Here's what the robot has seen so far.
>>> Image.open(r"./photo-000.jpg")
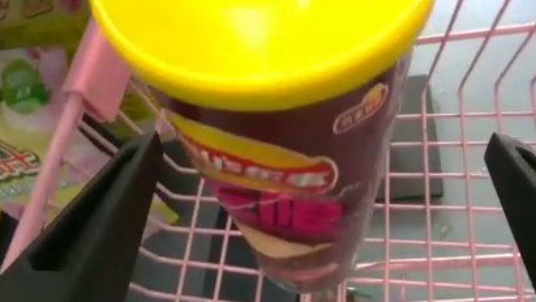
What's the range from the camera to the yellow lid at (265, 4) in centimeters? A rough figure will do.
Around 7 centimeters.
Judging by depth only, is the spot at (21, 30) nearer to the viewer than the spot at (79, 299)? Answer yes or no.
No.
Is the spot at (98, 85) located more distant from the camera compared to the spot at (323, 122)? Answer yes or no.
Yes.
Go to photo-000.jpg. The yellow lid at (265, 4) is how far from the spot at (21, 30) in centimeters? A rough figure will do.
Around 35 centimeters.
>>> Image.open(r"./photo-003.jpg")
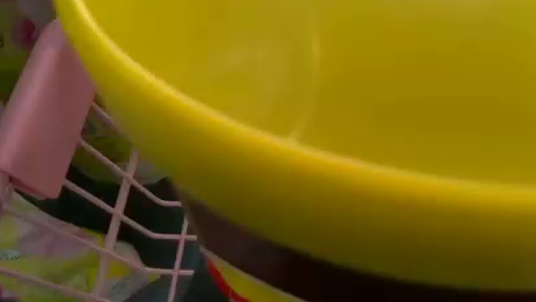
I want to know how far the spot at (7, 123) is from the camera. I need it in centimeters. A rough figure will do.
Around 16 centimeters.
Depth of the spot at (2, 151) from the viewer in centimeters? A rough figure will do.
Around 16 centimeters.
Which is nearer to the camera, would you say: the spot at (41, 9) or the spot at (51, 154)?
The spot at (51, 154).
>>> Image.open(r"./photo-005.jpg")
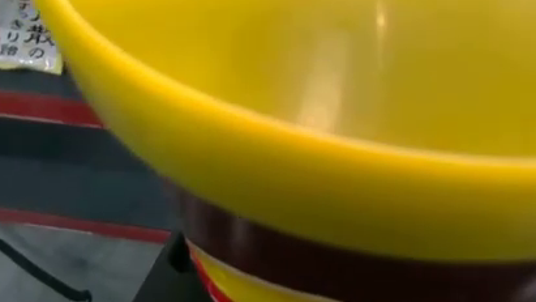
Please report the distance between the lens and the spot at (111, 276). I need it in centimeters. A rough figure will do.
Around 101 centimeters.
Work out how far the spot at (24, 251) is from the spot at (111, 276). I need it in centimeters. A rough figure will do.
Around 22 centimeters.
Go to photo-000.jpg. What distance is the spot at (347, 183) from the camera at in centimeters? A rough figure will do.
Around 11 centimeters.
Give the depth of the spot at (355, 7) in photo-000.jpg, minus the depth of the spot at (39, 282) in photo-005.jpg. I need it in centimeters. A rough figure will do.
-94 centimeters.
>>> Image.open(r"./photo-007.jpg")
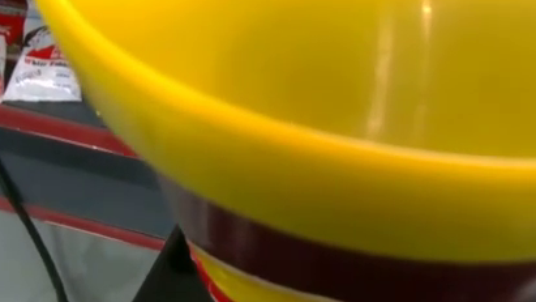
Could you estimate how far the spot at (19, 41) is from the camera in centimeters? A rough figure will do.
Around 82 centimeters.
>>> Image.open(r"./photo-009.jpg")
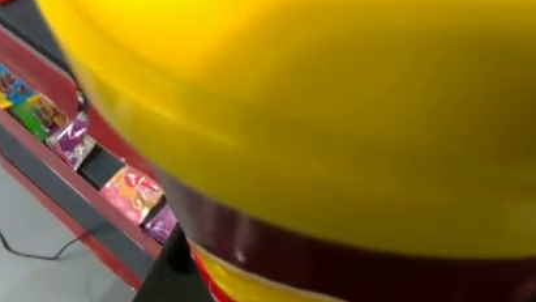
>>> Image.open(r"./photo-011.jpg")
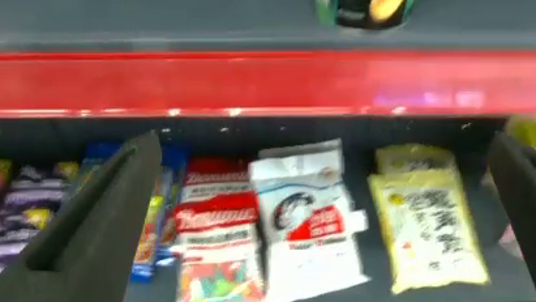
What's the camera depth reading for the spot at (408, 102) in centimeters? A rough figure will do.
Around 27 centimeters.
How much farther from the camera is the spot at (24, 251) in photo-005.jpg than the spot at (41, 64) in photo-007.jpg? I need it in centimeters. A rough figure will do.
24 centimeters.
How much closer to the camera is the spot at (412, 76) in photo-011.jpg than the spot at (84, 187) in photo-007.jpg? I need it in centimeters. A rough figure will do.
89 centimeters.
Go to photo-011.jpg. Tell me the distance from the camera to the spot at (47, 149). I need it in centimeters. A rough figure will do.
Around 77 centimeters.
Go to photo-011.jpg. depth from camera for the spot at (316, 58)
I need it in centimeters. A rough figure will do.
Around 26 centimeters.
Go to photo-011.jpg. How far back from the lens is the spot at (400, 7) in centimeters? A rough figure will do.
Around 26 centimeters.
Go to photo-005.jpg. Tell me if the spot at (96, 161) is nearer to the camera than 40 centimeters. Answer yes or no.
No.
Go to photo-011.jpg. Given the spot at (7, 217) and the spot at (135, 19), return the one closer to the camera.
The spot at (135, 19).
